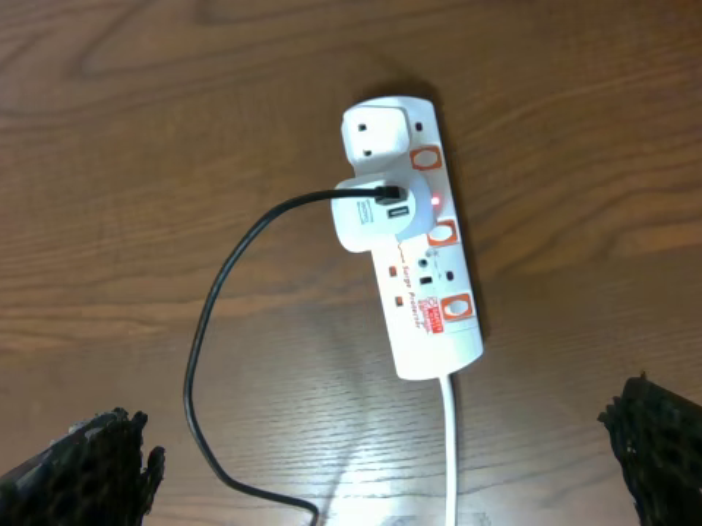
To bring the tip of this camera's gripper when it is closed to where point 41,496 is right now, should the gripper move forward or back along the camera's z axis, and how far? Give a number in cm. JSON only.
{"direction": "back", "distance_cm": 2.4}

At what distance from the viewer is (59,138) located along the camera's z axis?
17.52 inches

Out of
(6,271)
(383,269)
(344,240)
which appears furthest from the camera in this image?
(6,271)

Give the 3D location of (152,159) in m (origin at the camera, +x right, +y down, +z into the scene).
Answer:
(-0.177, -0.092, 0.424)

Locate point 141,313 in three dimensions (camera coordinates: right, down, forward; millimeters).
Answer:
(-191, 46, 435)

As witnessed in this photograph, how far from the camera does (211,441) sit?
1.399 ft

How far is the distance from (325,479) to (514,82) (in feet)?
1.17

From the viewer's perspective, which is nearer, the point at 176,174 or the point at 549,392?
the point at 549,392

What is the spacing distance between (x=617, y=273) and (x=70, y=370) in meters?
0.49

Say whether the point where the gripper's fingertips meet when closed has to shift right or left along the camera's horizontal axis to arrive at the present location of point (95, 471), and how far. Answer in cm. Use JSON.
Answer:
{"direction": "left", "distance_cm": 4.6}

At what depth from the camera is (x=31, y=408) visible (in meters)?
0.47

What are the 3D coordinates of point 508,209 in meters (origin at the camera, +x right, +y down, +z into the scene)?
(0.120, -0.041, 0.359)

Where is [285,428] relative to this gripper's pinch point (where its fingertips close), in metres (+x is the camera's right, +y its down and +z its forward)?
(-0.057, 0.109, 0.315)

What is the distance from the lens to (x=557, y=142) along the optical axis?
349mm

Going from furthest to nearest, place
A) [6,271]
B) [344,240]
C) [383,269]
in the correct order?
[6,271] > [383,269] > [344,240]

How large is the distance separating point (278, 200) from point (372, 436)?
21.1 centimetres

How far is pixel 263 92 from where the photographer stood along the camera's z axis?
1.305 feet

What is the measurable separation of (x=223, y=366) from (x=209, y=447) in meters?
0.08

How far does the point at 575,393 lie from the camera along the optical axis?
0.36m

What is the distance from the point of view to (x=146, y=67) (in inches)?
16.60

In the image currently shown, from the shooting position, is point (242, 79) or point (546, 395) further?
point (242, 79)

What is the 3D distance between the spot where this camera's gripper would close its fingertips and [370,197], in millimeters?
242

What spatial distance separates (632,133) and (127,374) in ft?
1.53

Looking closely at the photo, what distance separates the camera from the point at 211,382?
0.42 meters

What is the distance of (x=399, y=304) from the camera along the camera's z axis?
35.4 centimetres

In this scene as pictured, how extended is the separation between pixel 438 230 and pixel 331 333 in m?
0.13

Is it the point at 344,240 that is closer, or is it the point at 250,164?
the point at 344,240
